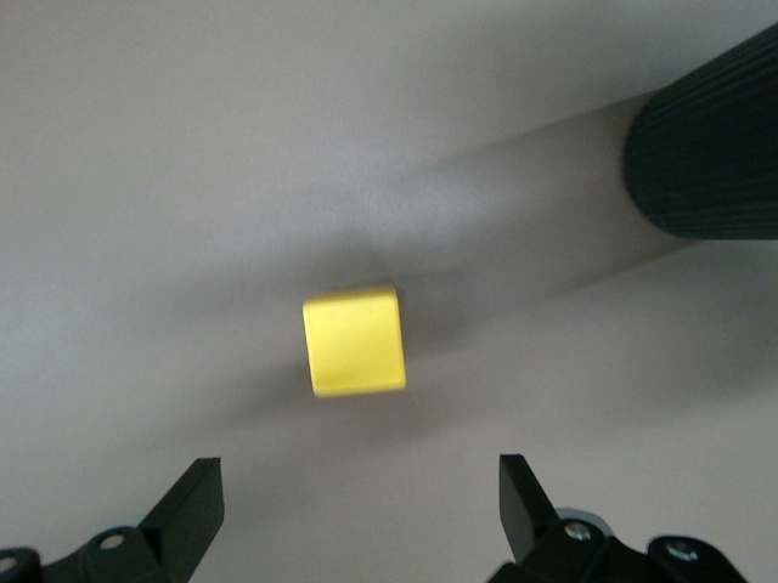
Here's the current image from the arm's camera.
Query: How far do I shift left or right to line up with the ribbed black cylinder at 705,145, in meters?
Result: 0.156 meters right.
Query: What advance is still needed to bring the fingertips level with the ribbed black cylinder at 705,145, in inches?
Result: Close to 2.5 inches.
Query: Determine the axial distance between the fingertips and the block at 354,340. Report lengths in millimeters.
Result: 85 millimeters along the approach axis.
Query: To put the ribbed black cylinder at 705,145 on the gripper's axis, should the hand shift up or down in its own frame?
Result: Shift up.
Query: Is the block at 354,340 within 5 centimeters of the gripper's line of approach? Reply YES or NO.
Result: YES
